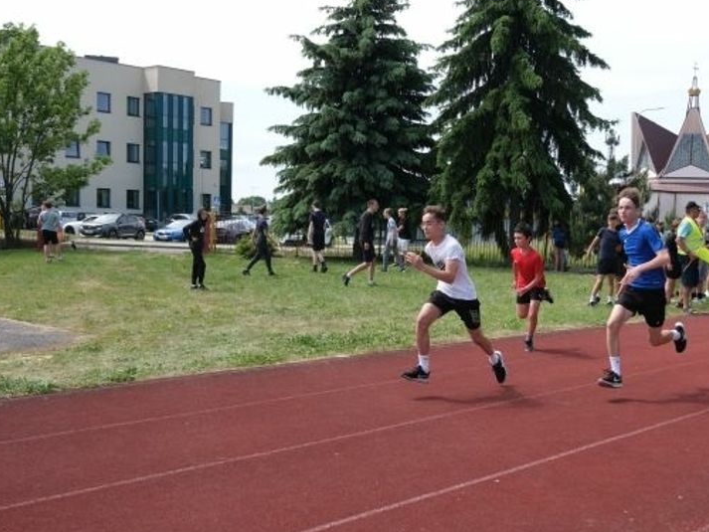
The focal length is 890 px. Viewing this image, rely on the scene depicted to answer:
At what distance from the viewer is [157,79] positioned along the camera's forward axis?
257ft

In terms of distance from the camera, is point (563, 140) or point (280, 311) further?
point (563, 140)

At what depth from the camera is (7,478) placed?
21.1 ft

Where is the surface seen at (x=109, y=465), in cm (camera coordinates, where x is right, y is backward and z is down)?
(-181, -675, 149)

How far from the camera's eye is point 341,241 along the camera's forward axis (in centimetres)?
3778

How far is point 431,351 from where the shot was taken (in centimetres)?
1211

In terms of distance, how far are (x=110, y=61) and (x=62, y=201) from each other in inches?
1664

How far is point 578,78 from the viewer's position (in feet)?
106

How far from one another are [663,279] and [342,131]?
77.8 feet

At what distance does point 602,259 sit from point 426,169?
1909 cm

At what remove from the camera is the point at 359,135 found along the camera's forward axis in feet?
105

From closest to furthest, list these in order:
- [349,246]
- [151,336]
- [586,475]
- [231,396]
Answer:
[586,475] < [231,396] < [151,336] < [349,246]

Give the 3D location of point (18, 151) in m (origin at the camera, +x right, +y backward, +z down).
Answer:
(-13.83, -38.40, -4.70)

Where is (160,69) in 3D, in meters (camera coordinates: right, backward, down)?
(-16.42, -78.44, -16.75)

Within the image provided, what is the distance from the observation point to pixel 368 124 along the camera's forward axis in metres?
33.1

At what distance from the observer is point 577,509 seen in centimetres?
557

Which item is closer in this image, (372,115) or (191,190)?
(372,115)

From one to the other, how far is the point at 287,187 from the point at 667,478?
2876 cm

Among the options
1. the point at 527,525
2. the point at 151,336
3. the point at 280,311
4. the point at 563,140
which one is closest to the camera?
the point at 527,525

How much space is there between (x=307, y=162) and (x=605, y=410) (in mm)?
26385

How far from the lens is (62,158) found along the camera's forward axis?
71.4m

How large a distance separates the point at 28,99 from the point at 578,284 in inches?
964

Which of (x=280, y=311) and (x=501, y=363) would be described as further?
(x=280, y=311)
